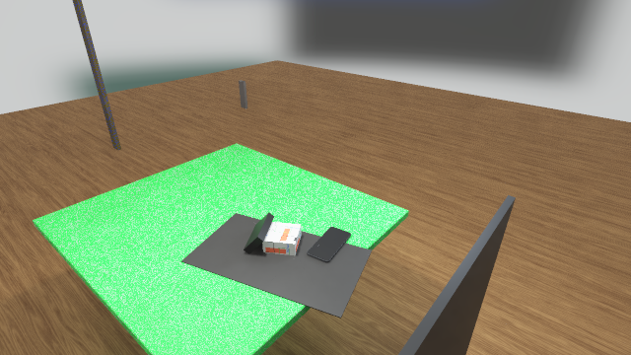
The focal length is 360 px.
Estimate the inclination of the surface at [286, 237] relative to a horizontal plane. 0°
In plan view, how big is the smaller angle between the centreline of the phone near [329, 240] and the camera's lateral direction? 59°
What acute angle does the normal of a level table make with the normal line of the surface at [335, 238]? 0°
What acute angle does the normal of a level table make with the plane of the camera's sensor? 28°
